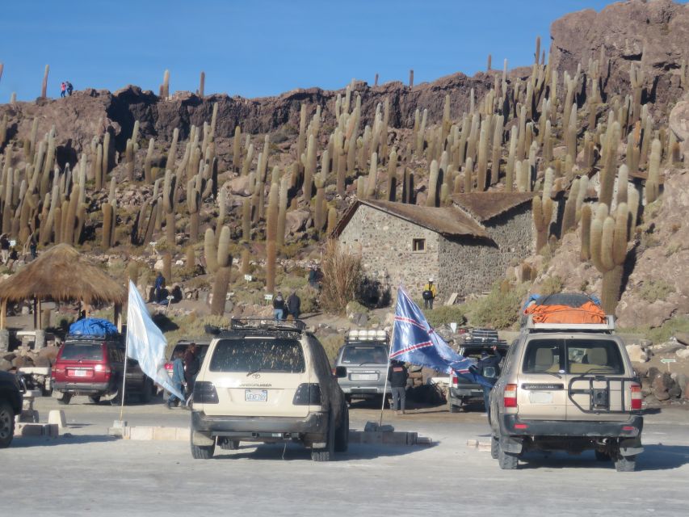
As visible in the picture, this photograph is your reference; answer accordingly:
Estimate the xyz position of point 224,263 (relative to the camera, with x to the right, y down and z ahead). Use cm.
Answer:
(-483, 21, 4047)

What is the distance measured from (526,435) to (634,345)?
1941cm

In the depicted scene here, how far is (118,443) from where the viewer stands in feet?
50.4

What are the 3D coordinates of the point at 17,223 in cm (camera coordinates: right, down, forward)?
(-1904, -205, 5834)

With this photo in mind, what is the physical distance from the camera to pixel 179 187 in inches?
2650

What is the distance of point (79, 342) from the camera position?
2495 centimetres

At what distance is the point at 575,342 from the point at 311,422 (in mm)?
3475

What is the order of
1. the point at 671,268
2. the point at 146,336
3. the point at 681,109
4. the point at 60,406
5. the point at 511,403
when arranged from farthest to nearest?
the point at 681,109 > the point at 671,268 > the point at 60,406 > the point at 146,336 > the point at 511,403

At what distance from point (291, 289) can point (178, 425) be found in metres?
30.0

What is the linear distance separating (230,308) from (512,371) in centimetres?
3315

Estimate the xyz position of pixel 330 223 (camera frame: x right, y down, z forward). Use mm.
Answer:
(-711, -1818, 51875)

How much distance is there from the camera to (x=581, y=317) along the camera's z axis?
14.4 m

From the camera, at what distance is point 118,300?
34625mm

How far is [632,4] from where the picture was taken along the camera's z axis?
7619 centimetres

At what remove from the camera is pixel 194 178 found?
193 ft

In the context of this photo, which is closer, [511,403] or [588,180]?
[511,403]

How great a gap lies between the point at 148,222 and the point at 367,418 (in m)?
41.5

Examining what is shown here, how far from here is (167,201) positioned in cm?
5859

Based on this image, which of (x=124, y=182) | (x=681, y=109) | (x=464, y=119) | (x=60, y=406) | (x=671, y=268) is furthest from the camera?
(x=124, y=182)

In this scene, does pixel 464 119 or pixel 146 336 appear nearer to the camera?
pixel 146 336

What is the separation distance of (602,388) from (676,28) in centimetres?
6704

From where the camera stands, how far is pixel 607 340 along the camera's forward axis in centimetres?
1256

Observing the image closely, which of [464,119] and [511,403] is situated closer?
[511,403]
